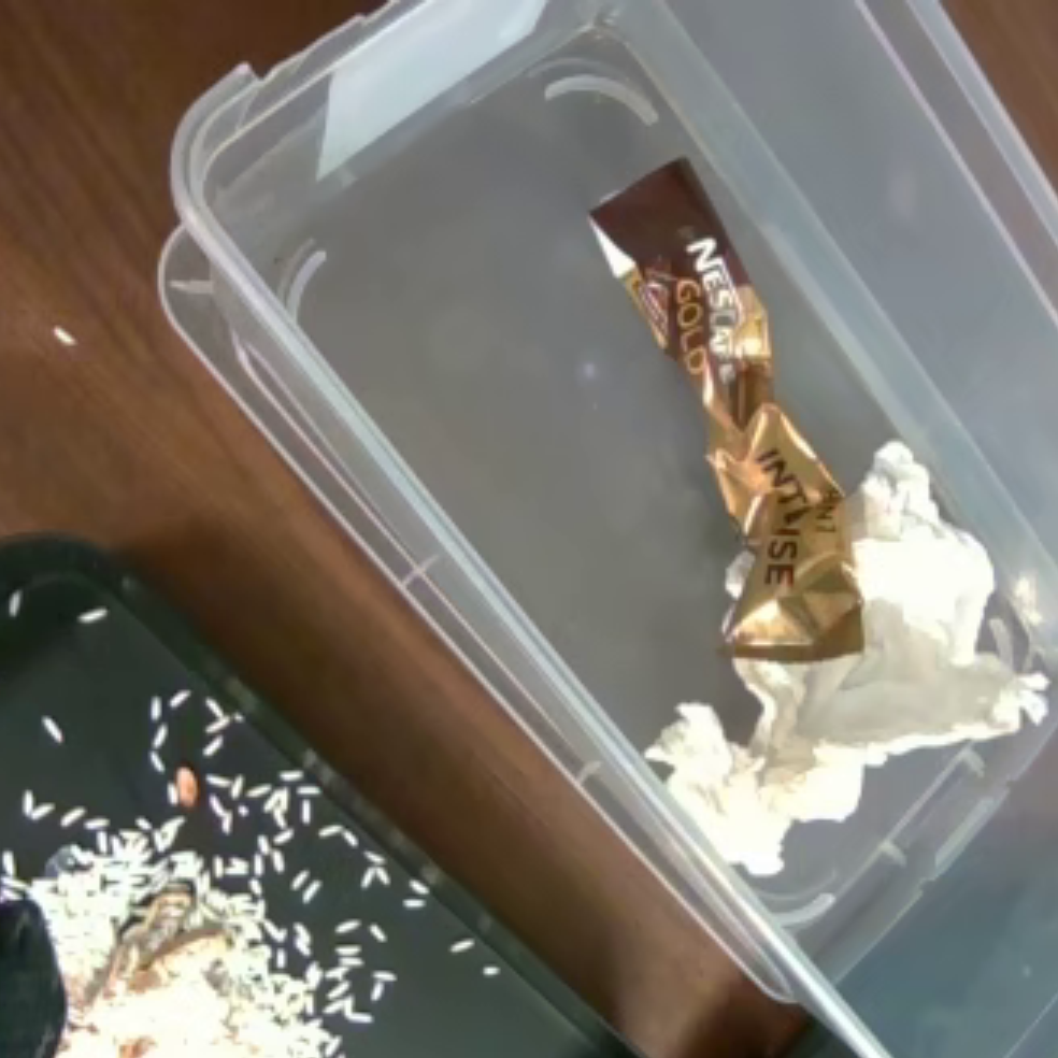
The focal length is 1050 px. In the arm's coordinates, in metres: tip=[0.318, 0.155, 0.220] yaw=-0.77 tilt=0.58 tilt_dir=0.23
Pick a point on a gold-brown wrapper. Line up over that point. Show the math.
Gold-brown wrapper: pixel (791, 624)
Spot straight below the gripper: (313, 708)
Gap right in the image ≈ 0.135 m
Gap up in the image ≈ 0.027 m
Image right, in the arm's axes = (cos(yaw), sin(yaw)) = (cos(-0.77), sin(-0.77)) = (0.718, -0.696)
Image up, in the arm's axes = (-sin(yaw), cos(yaw)) = (0.696, 0.718)
Move = gap right * image right + gap up * image up = 0.135 * (0.718, -0.696) + 0.027 * (0.696, 0.718) = (0.116, -0.075) m
New position = tip + move = (0.318, 0.155) + (0.116, -0.075) = (0.434, 0.080) m
Length of the move = sqrt(0.116^2 + (-0.075)^2) = 0.138 m
Already lined up (within 0.02 m)? 0.138 >= 0.02, so no
